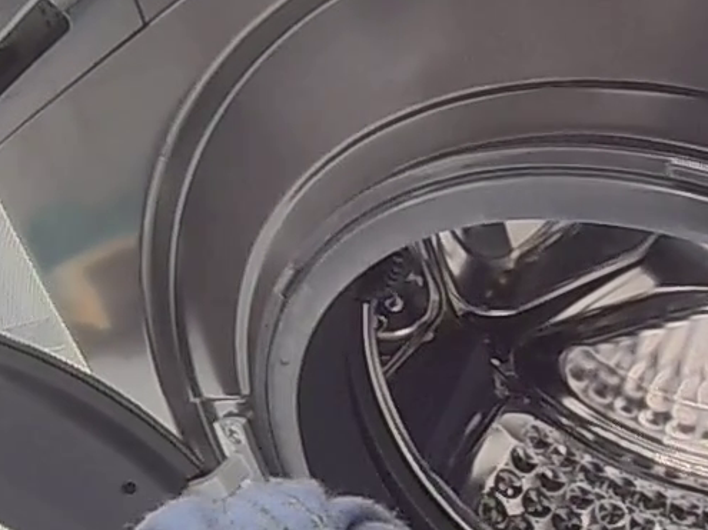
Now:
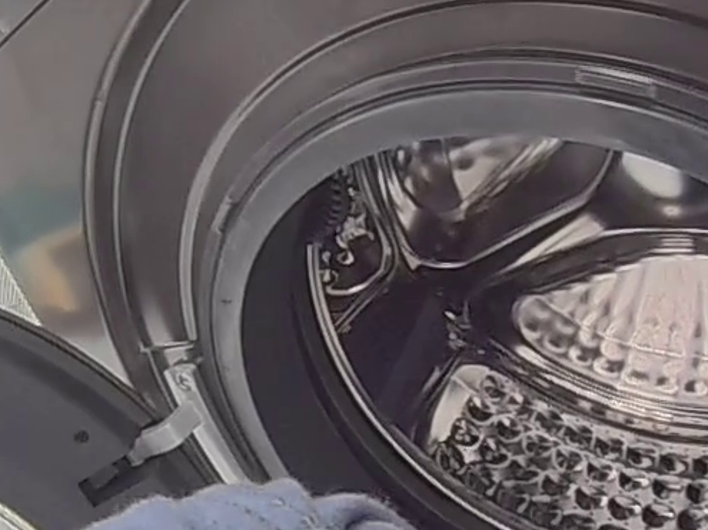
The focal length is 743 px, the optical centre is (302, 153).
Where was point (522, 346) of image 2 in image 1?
[568, 396]
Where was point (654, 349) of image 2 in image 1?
[700, 403]
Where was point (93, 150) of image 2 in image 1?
[152, 204]
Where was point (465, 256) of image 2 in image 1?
[514, 305]
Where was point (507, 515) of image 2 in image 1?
out of view
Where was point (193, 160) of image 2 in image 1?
[255, 221]
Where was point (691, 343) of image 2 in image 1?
out of view
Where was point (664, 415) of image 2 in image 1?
out of view
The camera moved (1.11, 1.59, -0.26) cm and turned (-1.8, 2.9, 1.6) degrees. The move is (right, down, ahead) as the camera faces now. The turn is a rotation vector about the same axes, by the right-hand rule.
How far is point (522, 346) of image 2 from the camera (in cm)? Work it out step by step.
In image 1: (568, 396)
Lens distortion: too large to triangulate
Depth by eye ≈ 59.8 cm
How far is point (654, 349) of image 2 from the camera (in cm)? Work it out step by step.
In image 1: (700, 403)
Lens distortion: too large to triangulate
Depth by eye ≈ 52.3 cm
